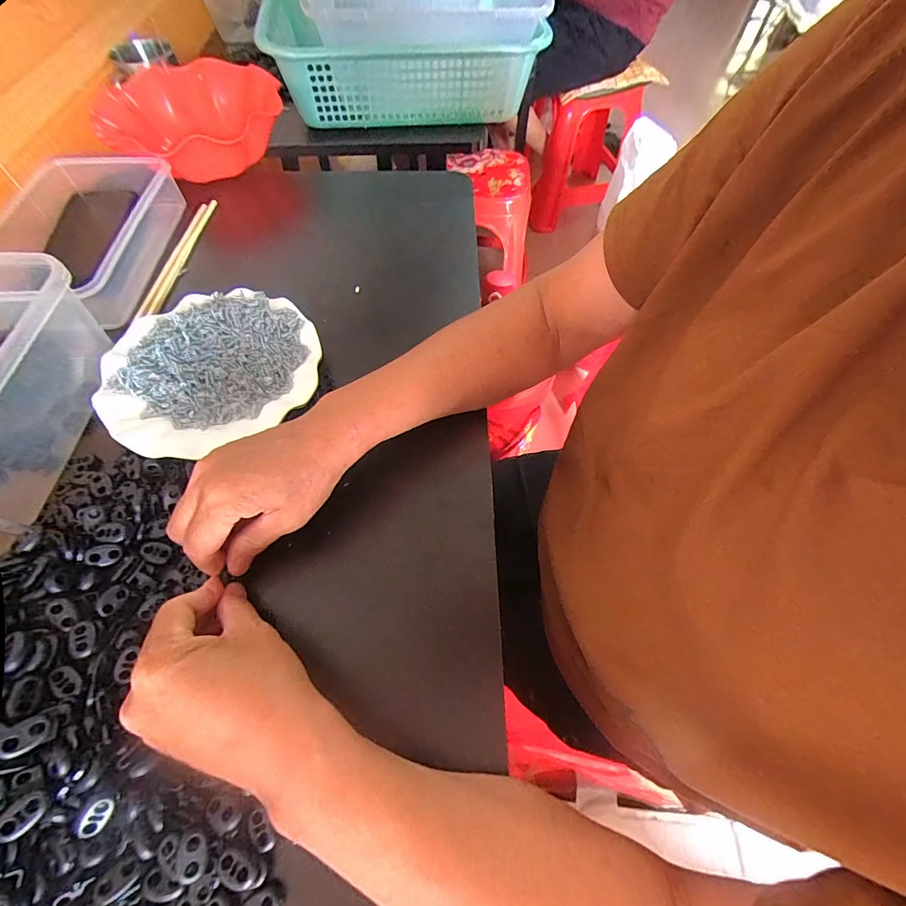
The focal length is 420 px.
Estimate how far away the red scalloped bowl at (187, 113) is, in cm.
56.6
